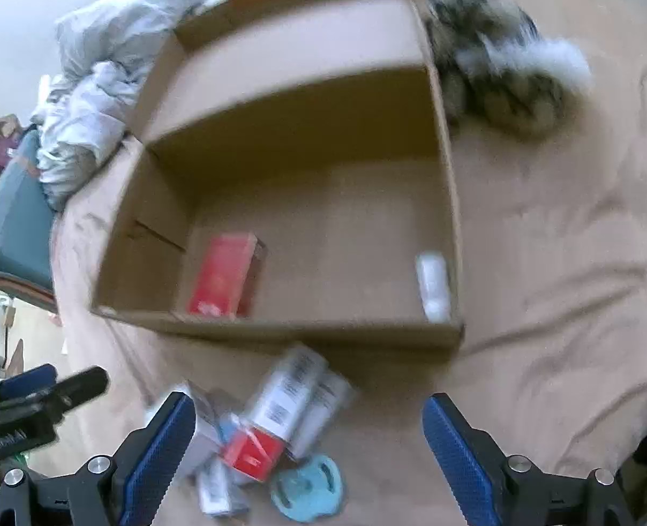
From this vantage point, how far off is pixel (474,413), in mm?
179
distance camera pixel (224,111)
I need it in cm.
24.6
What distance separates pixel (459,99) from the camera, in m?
0.254
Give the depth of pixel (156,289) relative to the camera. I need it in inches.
11.4
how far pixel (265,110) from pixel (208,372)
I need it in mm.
226
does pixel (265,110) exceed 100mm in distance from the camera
Yes.
